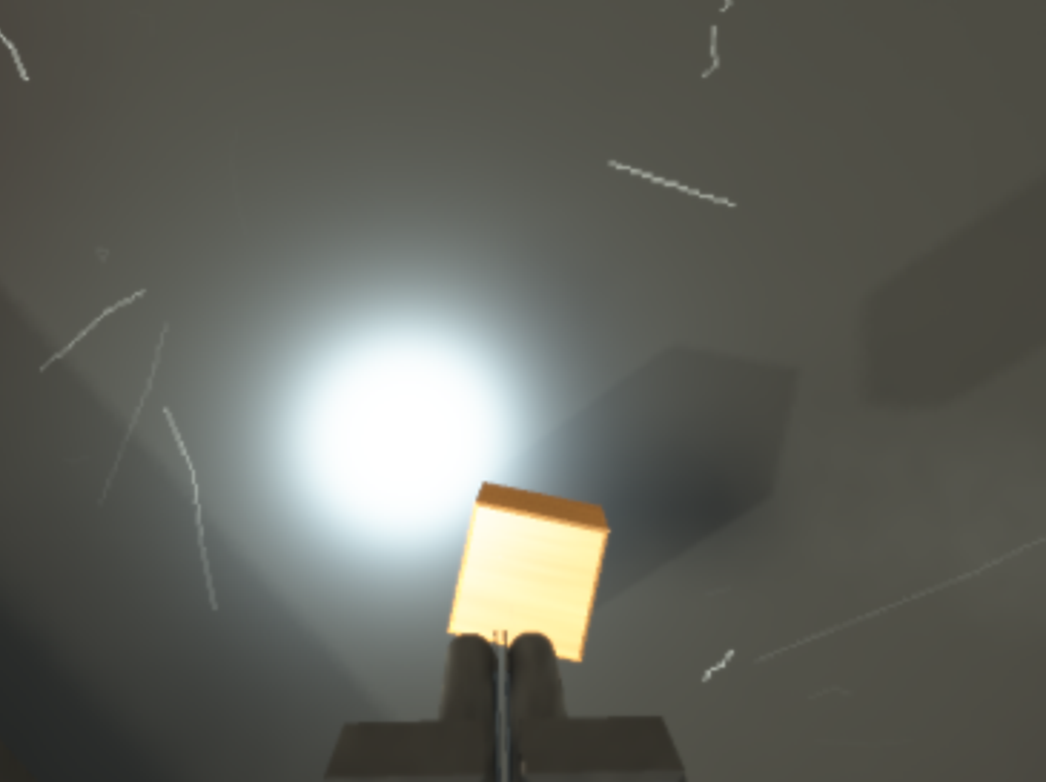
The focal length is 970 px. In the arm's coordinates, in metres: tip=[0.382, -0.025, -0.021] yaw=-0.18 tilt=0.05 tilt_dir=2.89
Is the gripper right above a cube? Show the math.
Cube: at (531, 568)
Going straight down, the gripper lands at: (511, 612)
Gap right in the picture ≈ 0.005 m
Gap up in the picture ≈ 0.016 m
Picture right, in the arm's axes = (cos(yaw), sin(yaw)) = (cos(-0.18), sin(-0.18)) = (0.984, -0.179)
Picture up, in the arm's axes = (-sin(yaw), cos(yaw)) = (0.179, 0.984)
Move = gap right * picture right + gap up * picture up = 0.005 * (0.984, -0.179) + 0.016 * (0.179, 0.984) = (0.008, 0.015) m
New position = tip + move = (0.382, -0.025) + (0.008, 0.015) = (0.390, -0.010) m
Length of the move = sqrt(0.008^2 + 0.015^2) = 0.017 m
Lined up (within 0.02 m)? 0.017 < 0.02, so yes
